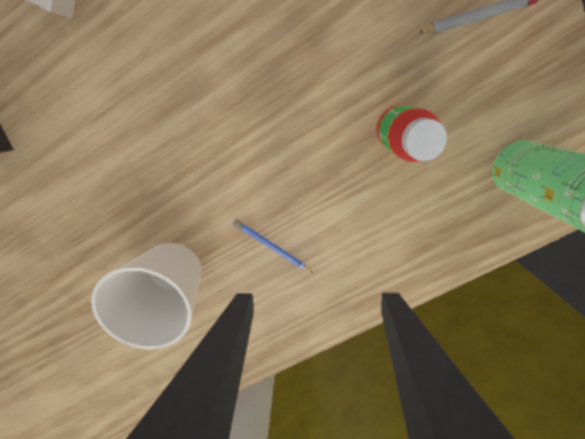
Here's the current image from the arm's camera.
> Judge whether the bottle at (x=411, y=133) lies more than 14 inches away from the camera. True or false?
False
> Is the distance from the camera to the pen at (x=482, y=13) greater than the distance to the cup at (x=149, y=298)? True or false?
False
> depth of point (x=321, y=237) relative to point (x=420, y=136), how much more
Use a full sentence.
From the viewpoint, point (x=321, y=237) is farther than point (x=420, y=136) by approximately 5.1 inches.
> How far does the camera sit from the pencil at (x=270, y=245)? Use a full sentence.
The photo places the pencil at (x=270, y=245) at a depth of 15.0 inches.
